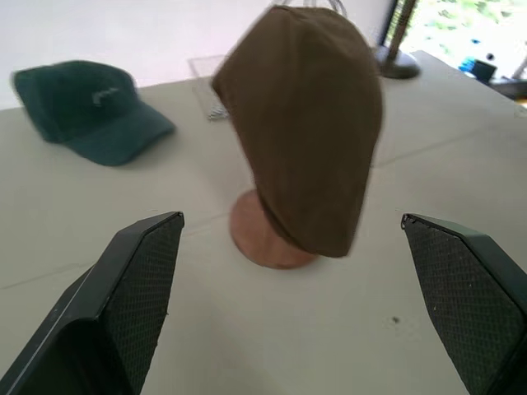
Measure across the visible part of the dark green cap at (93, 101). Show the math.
Physical size ≈ 17.2 cm
Opposite edges: (49, 141), (126, 73)
Size in pixels = √((126 − 49)² + (141 − 73)²) = 103 px
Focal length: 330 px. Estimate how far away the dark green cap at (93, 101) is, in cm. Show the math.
Distance = focal length × physical size / size in pixels = 330 × 17.2 / 103 = 55.1 cm
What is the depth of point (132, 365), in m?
0.067
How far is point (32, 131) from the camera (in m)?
0.513
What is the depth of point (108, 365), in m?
0.061
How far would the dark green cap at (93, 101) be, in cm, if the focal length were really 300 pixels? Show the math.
Distance = focal length × physical size / size in pixels = 300 × 17.2 / 103 = 50.1 cm
